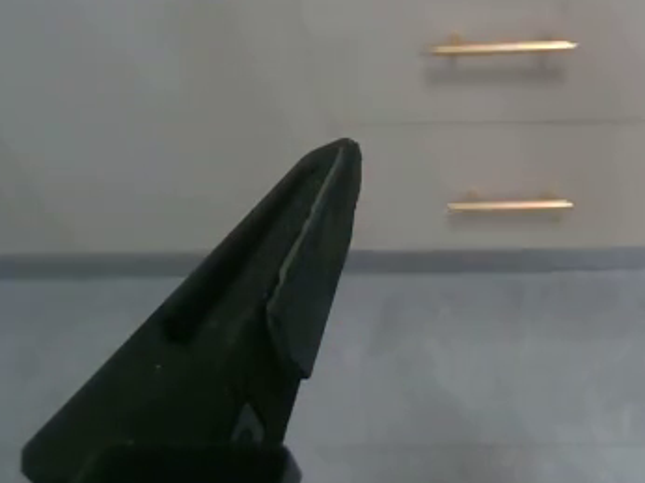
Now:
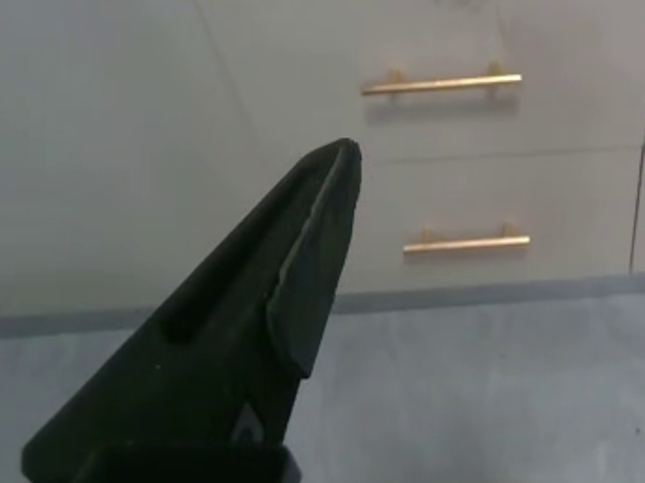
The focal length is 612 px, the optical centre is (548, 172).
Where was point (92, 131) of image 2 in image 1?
[176, 80]
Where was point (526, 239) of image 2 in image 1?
[568, 204]
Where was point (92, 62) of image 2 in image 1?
[184, 14]
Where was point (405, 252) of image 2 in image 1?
[450, 210]
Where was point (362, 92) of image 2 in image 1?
[421, 53]
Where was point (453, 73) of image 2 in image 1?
[509, 39]
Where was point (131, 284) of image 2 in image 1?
[194, 232]
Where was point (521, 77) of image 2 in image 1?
[571, 44]
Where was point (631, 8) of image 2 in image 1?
out of view
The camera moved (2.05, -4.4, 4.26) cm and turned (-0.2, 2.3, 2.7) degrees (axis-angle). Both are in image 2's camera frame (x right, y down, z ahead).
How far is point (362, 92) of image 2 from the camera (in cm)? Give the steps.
Match in image 1: (421, 53)
Lens distortion: small
Corrected for the turn = (421, 53) rotated by (0.2, -2.3, -2.7) degrees = (389, 56)
Disparity in y = 56 − 92 = -36 px
Pixels from centre = 56 − 172 = -116 px
Depth = (focal length × move down − pixels from centre × move ahead) ÷ disparity = (612 × (-4.4) − (-116) × 4.26) ÷ (-36) = (-2692.8 − (-494.16)) ÷ (-36) = -2198.64 ÷ (-36) = 61.1 cm
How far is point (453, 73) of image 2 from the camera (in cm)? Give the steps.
Match in image 1: (509, 39)
Lens distortion: small
Corrected for the turn = (509, 39) rotated by (0.2, -2.3, -2.7) degrees = (478, 39)
Disparity in y = 39 − 73 = -34 px
Pixels from centre = 39 − 172 = -133 px
Depth = (focal length × move down − pixels from centre × move ahead) ÷ disparity = (612 × (-4.4) − (-133) × 4.26) ÷ (-34) = (-2692.8 − (-566.58)) ÷ (-34) = -2126.22 ÷ (-34) = 62.5 cm
